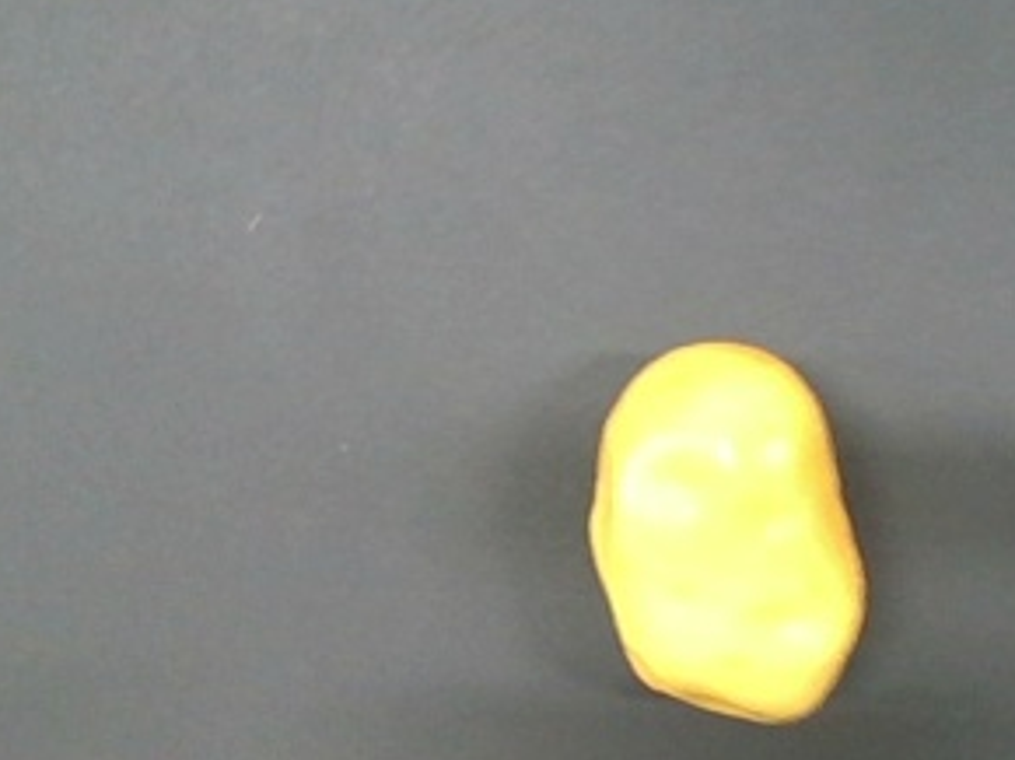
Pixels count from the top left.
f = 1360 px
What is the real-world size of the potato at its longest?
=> ~9.4 centimeters.
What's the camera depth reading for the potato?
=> ~32.0 centimeters.
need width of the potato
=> ~6.3 centimeters.
